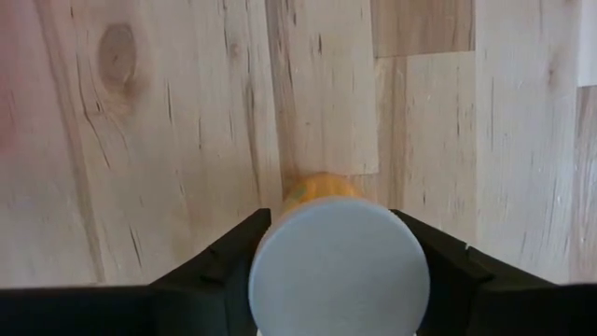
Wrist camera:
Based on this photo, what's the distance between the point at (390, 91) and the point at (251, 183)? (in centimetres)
Looks like 7.3 cm.
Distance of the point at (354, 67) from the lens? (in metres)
0.129 m.
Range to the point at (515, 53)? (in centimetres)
Estimated at 12.9 cm.
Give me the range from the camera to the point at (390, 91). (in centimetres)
Close to 13.1 cm.
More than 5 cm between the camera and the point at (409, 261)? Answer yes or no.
yes
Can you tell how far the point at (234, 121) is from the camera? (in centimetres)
Its depth is about 13.2 cm.
